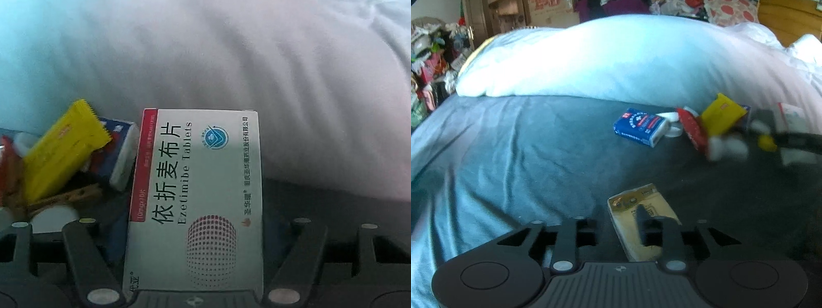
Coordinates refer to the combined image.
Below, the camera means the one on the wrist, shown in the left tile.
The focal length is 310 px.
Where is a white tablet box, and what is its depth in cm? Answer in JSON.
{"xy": [196, 205], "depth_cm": 10.8}
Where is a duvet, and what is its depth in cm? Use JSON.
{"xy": [234, 44], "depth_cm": 20.7}
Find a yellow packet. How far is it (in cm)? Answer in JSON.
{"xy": [64, 151], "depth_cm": 21.7}
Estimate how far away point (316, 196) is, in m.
0.208
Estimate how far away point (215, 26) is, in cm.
20.9
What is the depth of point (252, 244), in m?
0.101
